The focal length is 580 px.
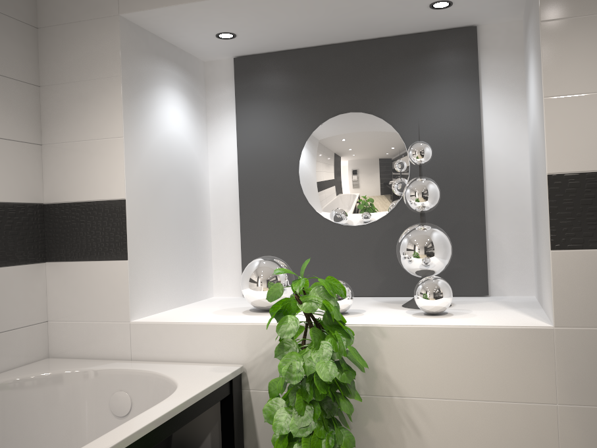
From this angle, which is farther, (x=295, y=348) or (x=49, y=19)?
(x=49, y=19)

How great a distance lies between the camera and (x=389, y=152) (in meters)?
3.08

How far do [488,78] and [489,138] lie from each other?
309 millimetres

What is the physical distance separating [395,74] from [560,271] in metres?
1.45

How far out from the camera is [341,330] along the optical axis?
215 cm

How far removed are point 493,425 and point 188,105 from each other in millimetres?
2233

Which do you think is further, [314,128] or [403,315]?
[314,128]

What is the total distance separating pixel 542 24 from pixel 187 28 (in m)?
1.65

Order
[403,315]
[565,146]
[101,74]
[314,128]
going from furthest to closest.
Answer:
1. [314,128]
2. [101,74]
3. [403,315]
4. [565,146]

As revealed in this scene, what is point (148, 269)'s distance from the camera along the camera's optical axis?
2821 millimetres

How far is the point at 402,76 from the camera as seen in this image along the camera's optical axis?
10.1ft

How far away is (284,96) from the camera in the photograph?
3.29m

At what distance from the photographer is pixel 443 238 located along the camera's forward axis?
2.67 meters

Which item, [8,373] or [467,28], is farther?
[467,28]

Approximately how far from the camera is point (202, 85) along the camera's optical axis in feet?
11.3

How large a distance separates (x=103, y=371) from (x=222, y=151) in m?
1.45

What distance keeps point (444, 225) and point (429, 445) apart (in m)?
1.17

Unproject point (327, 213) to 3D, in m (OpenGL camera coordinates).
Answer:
(0.16, 0.06, -3.21)

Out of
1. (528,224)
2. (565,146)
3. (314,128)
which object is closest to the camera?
(565,146)

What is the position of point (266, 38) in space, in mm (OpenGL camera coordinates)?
(-170, 980, -3075)

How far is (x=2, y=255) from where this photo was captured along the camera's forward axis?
256 cm

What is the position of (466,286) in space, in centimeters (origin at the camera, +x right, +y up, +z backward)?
(87, -32, -300)

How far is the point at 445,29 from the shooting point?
3034 millimetres
